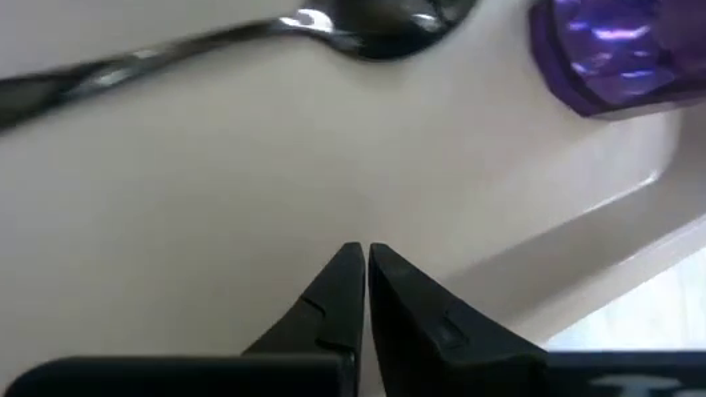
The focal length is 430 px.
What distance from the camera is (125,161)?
4.40 inches

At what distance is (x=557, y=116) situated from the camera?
0.532 ft

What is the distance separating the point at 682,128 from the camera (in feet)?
0.590

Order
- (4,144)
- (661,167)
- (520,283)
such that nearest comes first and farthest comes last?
(4,144), (520,283), (661,167)

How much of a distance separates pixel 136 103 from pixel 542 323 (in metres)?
0.133

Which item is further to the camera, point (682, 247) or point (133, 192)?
point (682, 247)

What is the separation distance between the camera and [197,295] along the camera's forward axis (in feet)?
0.375

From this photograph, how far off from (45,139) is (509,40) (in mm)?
150

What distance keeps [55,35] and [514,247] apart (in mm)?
151

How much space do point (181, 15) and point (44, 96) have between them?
0.136 ft

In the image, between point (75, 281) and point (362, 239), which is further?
point (362, 239)

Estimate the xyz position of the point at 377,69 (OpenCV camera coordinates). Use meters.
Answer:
(0.008, -0.041, 0.139)

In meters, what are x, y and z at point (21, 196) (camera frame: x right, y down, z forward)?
(-0.081, 0.000, 0.102)

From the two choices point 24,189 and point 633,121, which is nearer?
point 24,189

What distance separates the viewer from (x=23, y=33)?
0.344 feet

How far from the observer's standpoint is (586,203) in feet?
0.534

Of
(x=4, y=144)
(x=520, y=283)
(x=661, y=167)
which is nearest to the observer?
(x=4, y=144)

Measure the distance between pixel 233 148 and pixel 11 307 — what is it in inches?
2.60

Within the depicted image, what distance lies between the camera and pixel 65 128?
10.7cm

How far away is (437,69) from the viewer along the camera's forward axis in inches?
5.79

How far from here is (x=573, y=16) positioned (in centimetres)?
15.0

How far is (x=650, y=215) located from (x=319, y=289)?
5.55 inches

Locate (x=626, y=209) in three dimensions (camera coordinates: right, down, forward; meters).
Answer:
(0.101, 0.004, 0.163)
